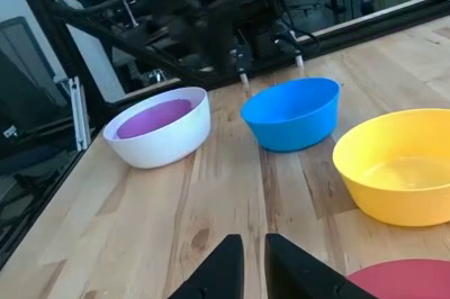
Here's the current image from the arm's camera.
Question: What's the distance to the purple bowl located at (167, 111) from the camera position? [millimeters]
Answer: 611 mm

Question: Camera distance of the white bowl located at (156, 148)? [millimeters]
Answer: 488 mm

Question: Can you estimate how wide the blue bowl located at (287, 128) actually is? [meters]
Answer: 0.101 m

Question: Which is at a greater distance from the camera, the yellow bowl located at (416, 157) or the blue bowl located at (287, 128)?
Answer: the blue bowl

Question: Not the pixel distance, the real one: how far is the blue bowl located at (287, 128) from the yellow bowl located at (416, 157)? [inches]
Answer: 5.2 in

